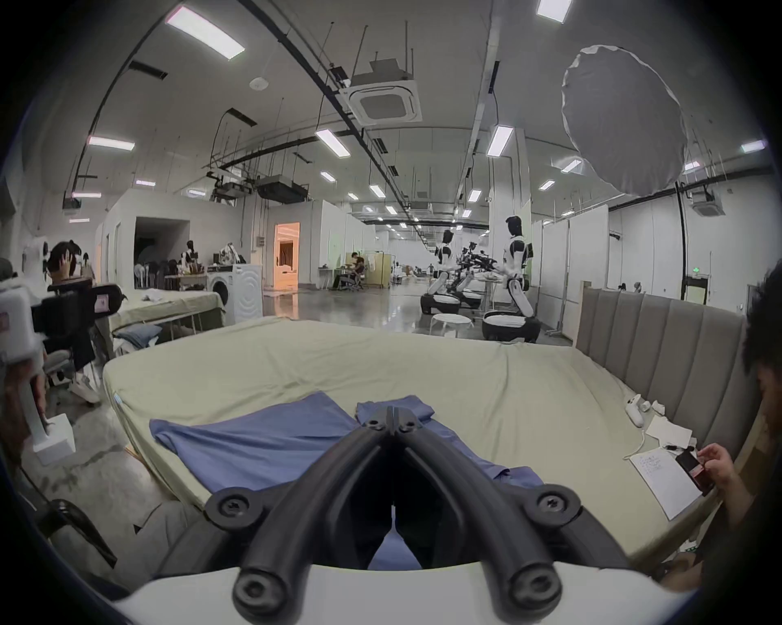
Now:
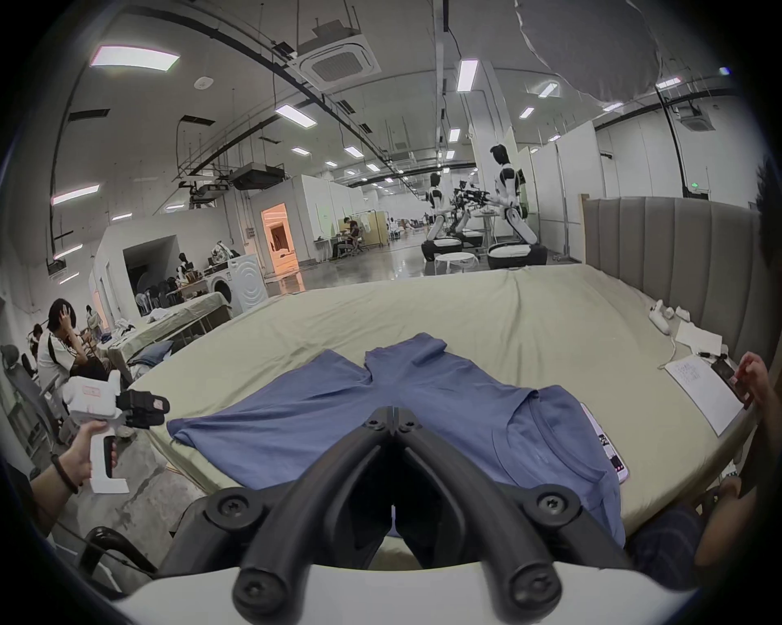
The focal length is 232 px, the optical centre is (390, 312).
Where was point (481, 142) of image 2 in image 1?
[498, 207]
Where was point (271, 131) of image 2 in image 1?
[306, 150]
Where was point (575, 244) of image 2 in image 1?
[569, 322]
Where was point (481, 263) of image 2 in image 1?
[475, 326]
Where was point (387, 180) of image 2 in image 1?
[402, 224]
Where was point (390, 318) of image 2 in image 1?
[383, 372]
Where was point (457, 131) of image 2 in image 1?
[478, 192]
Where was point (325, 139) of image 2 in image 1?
[353, 171]
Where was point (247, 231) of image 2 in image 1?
[257, 239]
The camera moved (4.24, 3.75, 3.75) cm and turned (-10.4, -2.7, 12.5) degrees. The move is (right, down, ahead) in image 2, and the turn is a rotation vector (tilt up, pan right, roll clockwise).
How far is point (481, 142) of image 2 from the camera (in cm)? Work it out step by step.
Match in image 1: (498, 207)
Lens distortion: too large to triangulate
Depth by eye ~ 467.6 cm
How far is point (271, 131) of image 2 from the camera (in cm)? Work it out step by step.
Match in image 1: (306, 150)
Lens distortion: too large to triangulate
Depth by eye ~ 570.6 cm
